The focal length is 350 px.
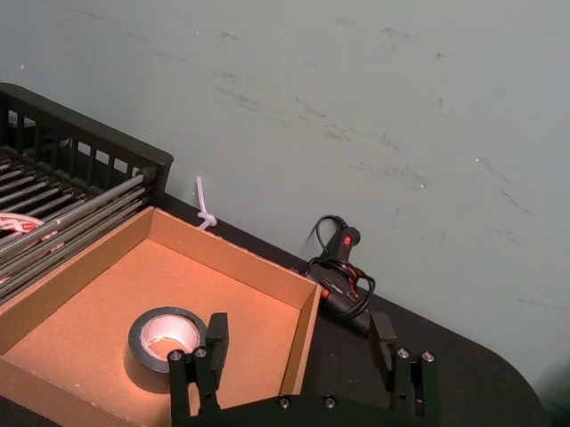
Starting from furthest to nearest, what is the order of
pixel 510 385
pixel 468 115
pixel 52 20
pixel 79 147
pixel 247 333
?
1. pixel 79 147
2. pixel 52 20
3. pixel 510 385
4. pixel 468 115
5. pixel 247 333

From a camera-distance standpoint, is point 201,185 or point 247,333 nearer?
point 247,333

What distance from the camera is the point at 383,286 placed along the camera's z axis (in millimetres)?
472

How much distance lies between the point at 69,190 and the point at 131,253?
113 mm

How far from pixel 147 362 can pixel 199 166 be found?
283 millimetres

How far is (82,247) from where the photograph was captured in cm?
29.1

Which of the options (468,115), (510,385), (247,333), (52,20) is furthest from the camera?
(52,20)

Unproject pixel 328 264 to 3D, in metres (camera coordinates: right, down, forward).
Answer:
(0.045, 0.051, 0.389)

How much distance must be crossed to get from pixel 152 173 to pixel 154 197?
33mm

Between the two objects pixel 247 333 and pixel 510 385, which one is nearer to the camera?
pixel 247 333

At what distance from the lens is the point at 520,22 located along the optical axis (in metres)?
0.327

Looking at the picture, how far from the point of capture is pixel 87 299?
0.292 m

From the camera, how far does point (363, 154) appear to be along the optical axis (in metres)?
0.407

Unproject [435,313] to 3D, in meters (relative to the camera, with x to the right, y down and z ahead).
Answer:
(0.200, 0.129, 0.471)

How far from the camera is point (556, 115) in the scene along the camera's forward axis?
1.149 ft

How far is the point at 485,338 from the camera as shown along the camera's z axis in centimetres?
46.9

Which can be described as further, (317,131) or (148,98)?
(148,98)

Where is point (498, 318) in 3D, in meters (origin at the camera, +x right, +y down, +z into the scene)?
(0.275, 0.130, 0.453)

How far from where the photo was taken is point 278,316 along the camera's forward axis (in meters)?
0.358

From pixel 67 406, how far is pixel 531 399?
46.0cm

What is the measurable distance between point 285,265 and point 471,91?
28.3cm

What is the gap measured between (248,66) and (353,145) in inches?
5.91

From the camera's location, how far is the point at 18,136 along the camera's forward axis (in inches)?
15.13
